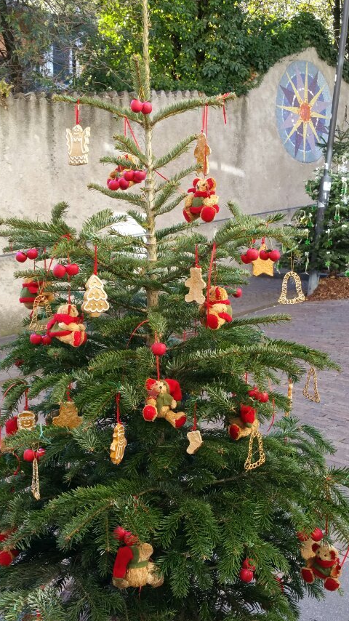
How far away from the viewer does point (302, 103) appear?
17.1m

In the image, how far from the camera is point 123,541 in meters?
2.21

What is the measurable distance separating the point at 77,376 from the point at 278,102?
15067 mm

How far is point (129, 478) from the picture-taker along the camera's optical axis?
2446mm

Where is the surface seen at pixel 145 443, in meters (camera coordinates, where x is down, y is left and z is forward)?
(0.43, 0.09, 2.51)

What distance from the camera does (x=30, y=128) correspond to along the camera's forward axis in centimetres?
1213

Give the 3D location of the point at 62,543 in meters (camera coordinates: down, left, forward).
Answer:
(0.65, 0.31, 2.18)

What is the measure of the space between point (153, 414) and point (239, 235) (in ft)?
2.08

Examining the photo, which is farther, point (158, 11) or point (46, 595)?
point (158, 11)

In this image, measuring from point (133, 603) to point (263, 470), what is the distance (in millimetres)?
585

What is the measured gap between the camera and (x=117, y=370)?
2440 mm

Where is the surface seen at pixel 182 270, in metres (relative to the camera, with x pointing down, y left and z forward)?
(-0.13, -0.03, 2.60)

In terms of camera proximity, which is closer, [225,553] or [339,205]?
[225,553]

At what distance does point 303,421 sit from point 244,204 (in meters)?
9.32

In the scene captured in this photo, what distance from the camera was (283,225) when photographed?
2655mm

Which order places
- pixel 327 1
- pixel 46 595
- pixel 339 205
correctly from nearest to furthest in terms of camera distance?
1. pixel 46 595
2. pixel 339 205
3. pixel 327 1

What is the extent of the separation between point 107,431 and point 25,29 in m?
12.0

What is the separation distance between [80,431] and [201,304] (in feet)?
1.80

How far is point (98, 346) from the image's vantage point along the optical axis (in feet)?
8.68

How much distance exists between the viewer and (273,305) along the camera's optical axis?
520 inches

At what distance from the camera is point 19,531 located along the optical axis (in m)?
2.35

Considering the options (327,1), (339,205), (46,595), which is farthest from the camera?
(327,1)

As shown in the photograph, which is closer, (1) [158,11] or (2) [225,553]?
(2) [225,553]
